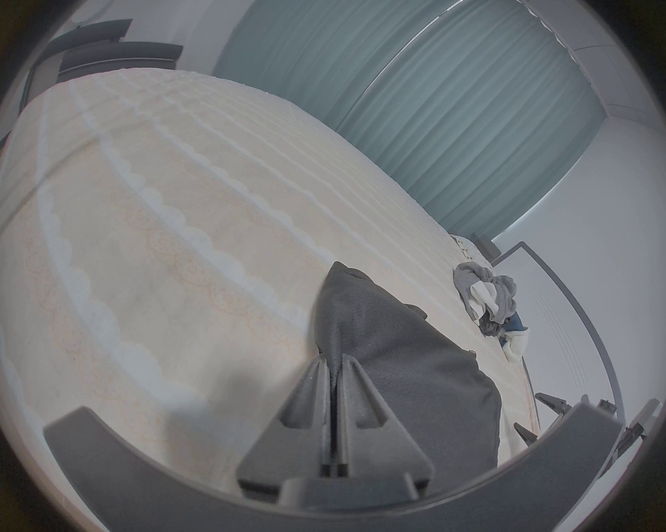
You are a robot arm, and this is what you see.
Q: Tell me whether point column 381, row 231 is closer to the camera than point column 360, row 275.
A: no
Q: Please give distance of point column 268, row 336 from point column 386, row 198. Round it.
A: 54 centimeters
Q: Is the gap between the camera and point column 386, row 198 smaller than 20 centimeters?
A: no
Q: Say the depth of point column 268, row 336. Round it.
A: 10 centimeters
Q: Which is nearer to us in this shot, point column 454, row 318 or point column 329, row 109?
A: point column 454, row 318
